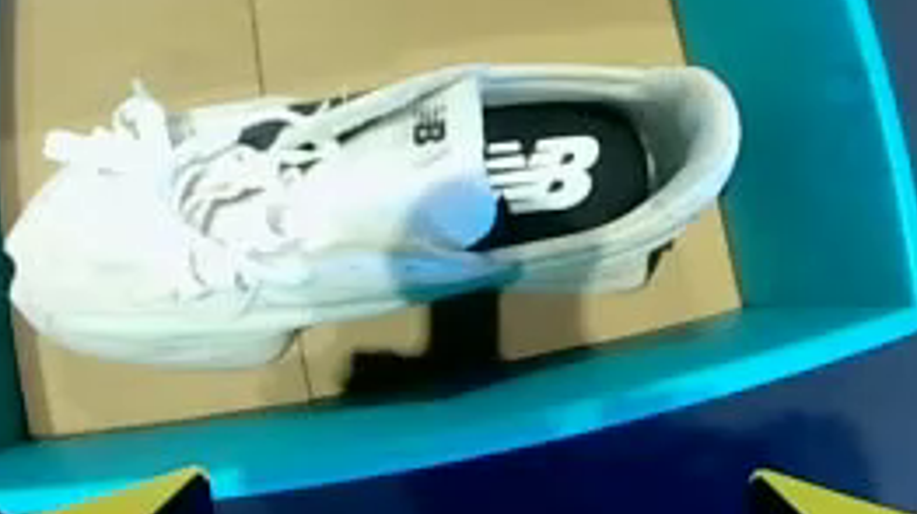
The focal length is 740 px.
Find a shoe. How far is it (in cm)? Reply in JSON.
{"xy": [190, 239], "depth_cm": 23.5}
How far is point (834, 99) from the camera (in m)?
0.248
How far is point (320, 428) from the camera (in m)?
0.240
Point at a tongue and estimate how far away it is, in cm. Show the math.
Pixel: (407, 180)
Opposite edges: (392, 113), (392, 246)
Size in pixels = 246 - 113 = 133 px
Real size ≈ 4.3 cm
Depth = focal length · real size / size in pixels = 740 · 4.3 / 133 = 23.9 cm
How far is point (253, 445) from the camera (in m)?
0.220
